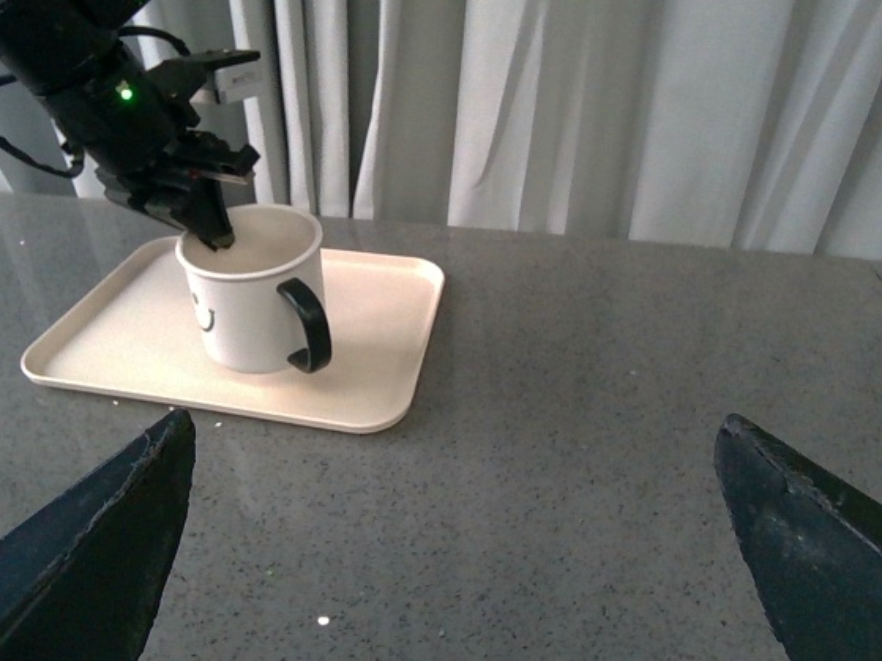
Prompt: For my lab report, what is the width of the mug at (254, 289), in inches?
Response: Roughly 3.3 in.

